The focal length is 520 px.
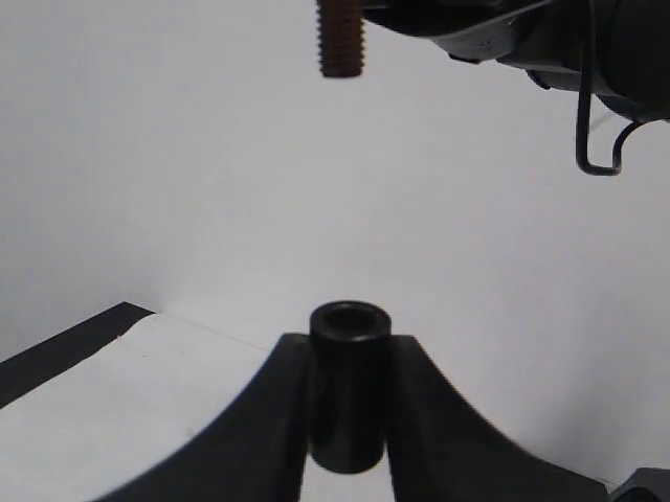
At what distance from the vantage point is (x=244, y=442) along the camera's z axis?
0.07 metres

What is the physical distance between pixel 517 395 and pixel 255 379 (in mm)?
655

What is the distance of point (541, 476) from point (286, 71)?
24.07 inches

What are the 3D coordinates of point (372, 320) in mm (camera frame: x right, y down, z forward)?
(8, 20, 110)

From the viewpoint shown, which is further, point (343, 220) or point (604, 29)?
point (343, 220)

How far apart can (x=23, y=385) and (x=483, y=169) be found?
0.59m

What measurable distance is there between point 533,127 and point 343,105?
0.706ft

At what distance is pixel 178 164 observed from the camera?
0.71m

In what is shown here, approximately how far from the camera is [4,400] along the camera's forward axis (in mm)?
586

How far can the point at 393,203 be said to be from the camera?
639mm

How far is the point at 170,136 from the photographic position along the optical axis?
0.70 metres

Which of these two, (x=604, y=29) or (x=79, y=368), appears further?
(x=79, y=368)

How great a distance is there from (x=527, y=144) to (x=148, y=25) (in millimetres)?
487

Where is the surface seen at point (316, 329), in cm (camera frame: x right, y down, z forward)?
(-0.4, 2.1, 10.5)

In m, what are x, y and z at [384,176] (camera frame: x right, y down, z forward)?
(0.060, -0.064, 0.631)

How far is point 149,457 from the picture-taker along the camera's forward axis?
21.91 inches

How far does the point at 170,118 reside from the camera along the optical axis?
697 millimetres

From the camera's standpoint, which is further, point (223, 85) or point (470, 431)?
point (223, 85)

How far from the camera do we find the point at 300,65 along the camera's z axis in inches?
24.48

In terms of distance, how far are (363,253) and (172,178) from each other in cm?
28.9

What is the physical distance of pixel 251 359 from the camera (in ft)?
2.57

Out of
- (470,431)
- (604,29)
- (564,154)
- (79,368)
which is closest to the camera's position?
(470,431)

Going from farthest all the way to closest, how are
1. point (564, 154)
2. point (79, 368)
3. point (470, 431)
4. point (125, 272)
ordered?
1. point (125, 272)
2. point (79, 368)
3. point (564, 154)
4. point (470, 431)
